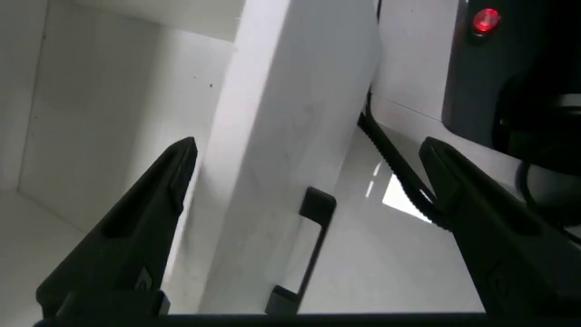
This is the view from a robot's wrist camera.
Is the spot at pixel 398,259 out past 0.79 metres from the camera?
nope
